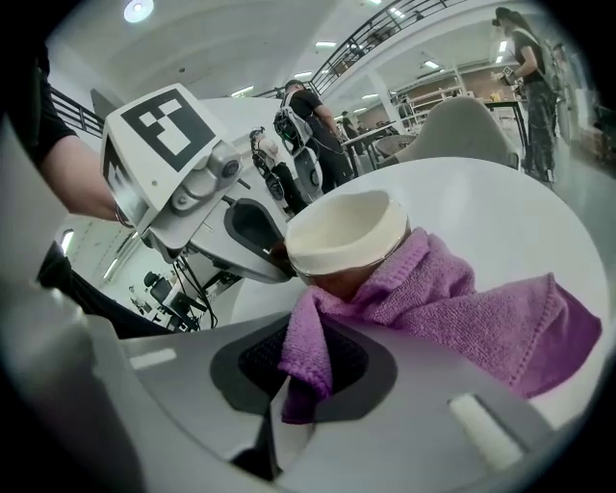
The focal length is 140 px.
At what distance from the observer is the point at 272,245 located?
167 mm

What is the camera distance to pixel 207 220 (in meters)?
0.113

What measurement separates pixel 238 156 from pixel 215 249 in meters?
0.084

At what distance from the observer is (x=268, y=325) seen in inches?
3.20

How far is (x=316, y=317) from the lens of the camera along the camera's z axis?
0.091m

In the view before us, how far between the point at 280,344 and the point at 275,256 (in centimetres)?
8.9

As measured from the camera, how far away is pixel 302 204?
2.748m

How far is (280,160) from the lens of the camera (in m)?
2.177

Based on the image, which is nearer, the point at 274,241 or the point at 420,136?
the point at 274,241

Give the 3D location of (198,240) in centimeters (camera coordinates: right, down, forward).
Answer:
(-9.0, -0.1, 10.4)

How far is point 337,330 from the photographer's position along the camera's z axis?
0.075m

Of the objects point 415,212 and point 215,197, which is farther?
point 415,212

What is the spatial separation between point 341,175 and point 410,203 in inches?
58.44

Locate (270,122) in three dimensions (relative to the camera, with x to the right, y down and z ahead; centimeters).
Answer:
(-87.6, -280.8, 284.3)

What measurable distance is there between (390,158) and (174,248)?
0.813 meters

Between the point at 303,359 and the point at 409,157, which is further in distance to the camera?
the point at 409,157

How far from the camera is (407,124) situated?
3.041m
